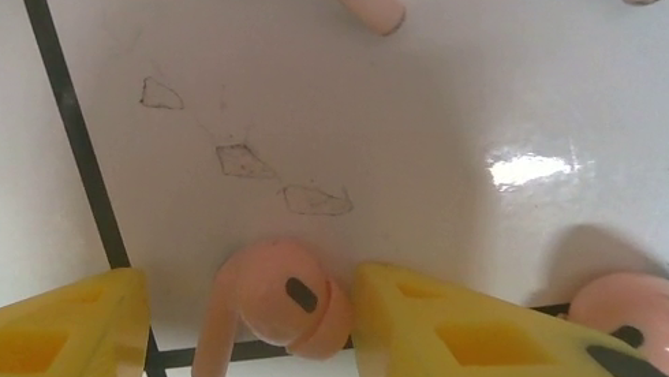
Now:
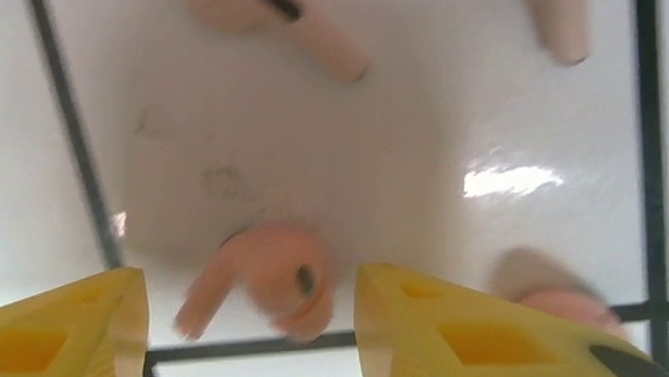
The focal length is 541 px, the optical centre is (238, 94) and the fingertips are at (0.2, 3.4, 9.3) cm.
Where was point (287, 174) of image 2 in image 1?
[312, 146]
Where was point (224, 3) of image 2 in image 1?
out of view
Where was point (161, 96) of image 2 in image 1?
[165, 61]
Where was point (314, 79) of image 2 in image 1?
[340, 34]
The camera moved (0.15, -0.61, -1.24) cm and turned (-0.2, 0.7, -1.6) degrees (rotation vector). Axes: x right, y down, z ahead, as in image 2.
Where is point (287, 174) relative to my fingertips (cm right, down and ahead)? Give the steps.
In image 1: (312, 146)
Lens distortion: small
Corrected for the turn = (312, 146) rotated by (0.2, -0.7, 1.6) degrees = (304, 146)
Parallax in y = 146 - 174 = -28 px
Pixels from centre = 146 - 94 = 52 px
Depth = (focal length * move down - pixels from centre * move ahead) / parallax = (541 * (-0.61) - 52 * (-1.24)) / (-28) = (-330.01 - (-64.48)) / (-28) = -265.53 / (-28) = 9.5 cm
Right of the camera = (x - centre x) * depth / focal length = (287 - 238) * 9.5 / 541 = 0.9 cm
Down from the camera = (y - centre y) * depth / focal length = (174 - 94) * 9.5 / 541 = 1.4 cm
From the fingertips = (right, down, depth) - fingertips = (0.9, 1.4, 9.5) - (0.2, 3.4, 9.3) = (0.7, -2.0, 0.2) cm
Would closing now pinch that exact spot? maybe
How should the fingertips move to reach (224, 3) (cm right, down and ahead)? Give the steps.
In image 1: out of view, so can't triangulate
Estimated depth ≈ 8.4 cm
Right of the camera = (x - centre x) * depth / focal length = (224 - 238) * 8.4 / 541 = -0.2 cm
Down from the camera = (y - centre y) * depth / focal length = (3 - 94) * 8.4 / 541 = -1.4 cm
From the fingertips = (right, down, depth) - fingertips = (-0.2, -1.4, 8.4) - (0.2, 3.4, 9.3) = (-0.4, -4.8, -0.9) cm
Would closing now pinch that exact spot? no
